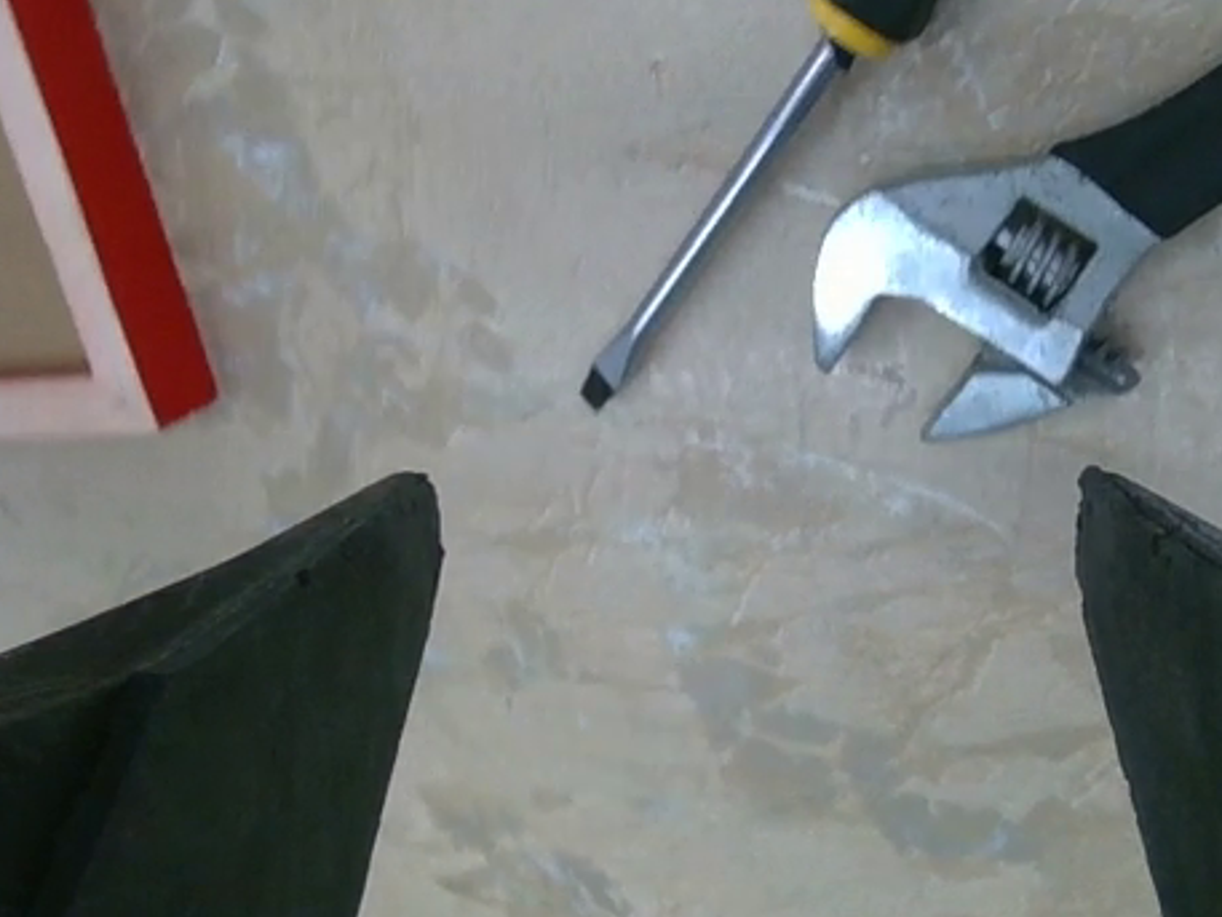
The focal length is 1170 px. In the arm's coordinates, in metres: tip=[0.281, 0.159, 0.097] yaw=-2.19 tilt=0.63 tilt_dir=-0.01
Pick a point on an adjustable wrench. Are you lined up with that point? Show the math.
Adjustable wrench: at (1009, 244)
Spot straight below the gripper: (919, 323)
Error right in the image: about 0.017 m
Error up in the image: about 0.019 m
Image right, in the arm's axes = (cos(yaw), sin(yaw)) = (cos(-2.19), sin(-2.19)) = (-0.580, -0.814)
Image up, in the arm's axes = (-sin(yaw), cos(yaw)) = (0.814, -0.580)
Move = error right * image right + error up * image up = 0.017 * (-0.580, -0.814) + 0.019 * (0.814, -0.580) = (0.006, -0.025) m
Goal = tip + move = (0.281, 0.159) + (0.006, -0.025) = (0.287, 0.134) m
Distance to move = sqrt(0.006^2 + (-0.025)^2) = 0.026 m
Lined up (within 0.02 m)? 0.026 >= 0.02, so no
